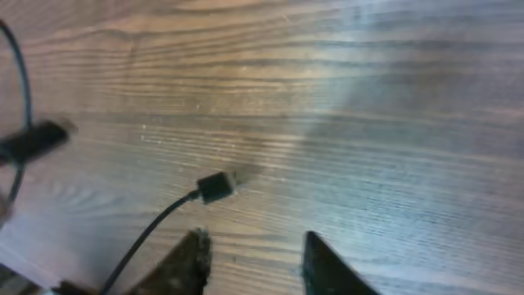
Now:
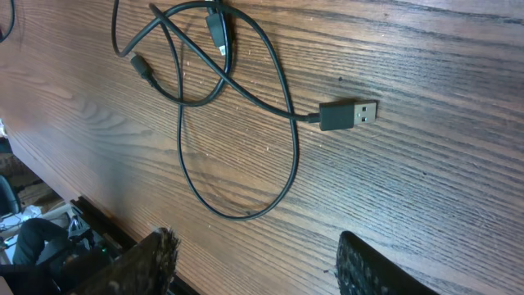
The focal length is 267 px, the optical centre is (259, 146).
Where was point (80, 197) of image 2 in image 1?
[62, 281]
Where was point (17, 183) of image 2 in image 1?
out of view
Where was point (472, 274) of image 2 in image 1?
[451, 270]
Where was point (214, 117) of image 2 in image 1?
[181, 173]
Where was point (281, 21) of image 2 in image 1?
[220, 76]
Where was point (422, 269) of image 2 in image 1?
[407, 276]
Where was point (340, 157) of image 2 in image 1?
[304, 187]
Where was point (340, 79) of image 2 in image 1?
[285, 117]
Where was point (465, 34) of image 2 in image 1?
[375, 62]
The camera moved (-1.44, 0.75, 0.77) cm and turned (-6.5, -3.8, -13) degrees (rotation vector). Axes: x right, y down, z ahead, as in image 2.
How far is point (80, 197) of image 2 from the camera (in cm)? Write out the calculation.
In image 1: (62, 281)
Lens distortion: small
Without the rotation = (62, 281) rotated by (6.5, 3.8, 13) degrees = (75, 199)
Disparity in x = 75 - 80 = -5 px, too small to triangulate
Depth ≈ 49.0 cm
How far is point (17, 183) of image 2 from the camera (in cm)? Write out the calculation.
In image 1: out of view, so can't triangulate
Depth ≈ 321.6 cm
